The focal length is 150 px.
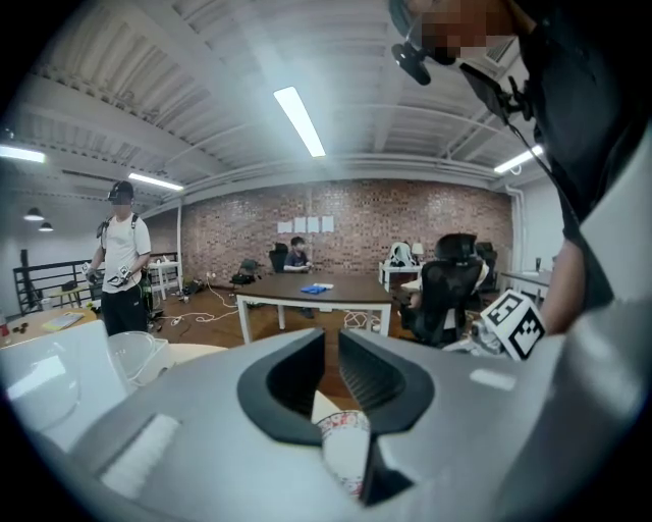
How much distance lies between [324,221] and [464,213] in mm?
2910

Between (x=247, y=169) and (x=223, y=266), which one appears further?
(x=223, y=266)

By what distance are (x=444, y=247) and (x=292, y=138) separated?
9.023ft

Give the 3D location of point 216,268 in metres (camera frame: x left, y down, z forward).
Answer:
(2.764, 0.356, 3.302)

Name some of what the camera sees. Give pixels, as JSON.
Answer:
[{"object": "plate", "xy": [344, 449]}]

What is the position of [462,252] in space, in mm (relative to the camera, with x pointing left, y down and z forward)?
(-830, -12, 779)

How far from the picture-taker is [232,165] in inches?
115.68

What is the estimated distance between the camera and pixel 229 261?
10.600 feet

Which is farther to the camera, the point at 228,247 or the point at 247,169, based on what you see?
the point at 228,247

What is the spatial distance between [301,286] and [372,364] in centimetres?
123.0

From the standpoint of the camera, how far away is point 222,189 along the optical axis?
3.133 metres

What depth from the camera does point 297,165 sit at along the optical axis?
8.350ft

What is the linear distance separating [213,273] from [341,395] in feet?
12.769

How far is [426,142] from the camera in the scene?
212.6cm

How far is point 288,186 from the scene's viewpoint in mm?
2948

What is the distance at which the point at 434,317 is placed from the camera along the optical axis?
895 millimetres

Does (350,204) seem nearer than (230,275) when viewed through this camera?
Yes

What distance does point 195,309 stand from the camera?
2.114 m
